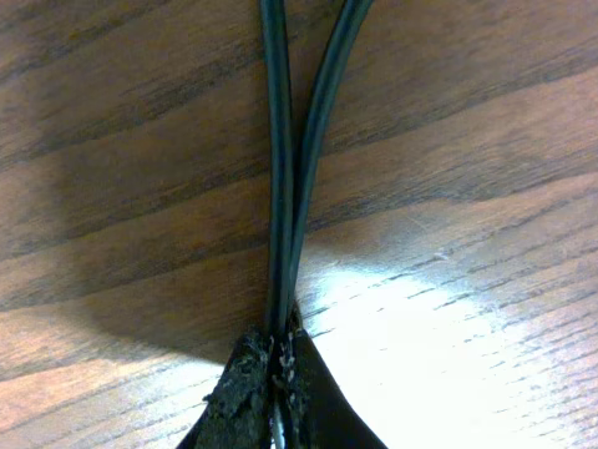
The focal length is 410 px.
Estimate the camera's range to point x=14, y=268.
3.4 in
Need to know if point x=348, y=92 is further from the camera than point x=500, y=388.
nope
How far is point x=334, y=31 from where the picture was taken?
3.0 in
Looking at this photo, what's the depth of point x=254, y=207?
3.4 in
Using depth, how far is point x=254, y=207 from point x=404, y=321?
1.7 in
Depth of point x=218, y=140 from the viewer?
3.2 in
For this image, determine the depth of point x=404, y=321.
3.8 in
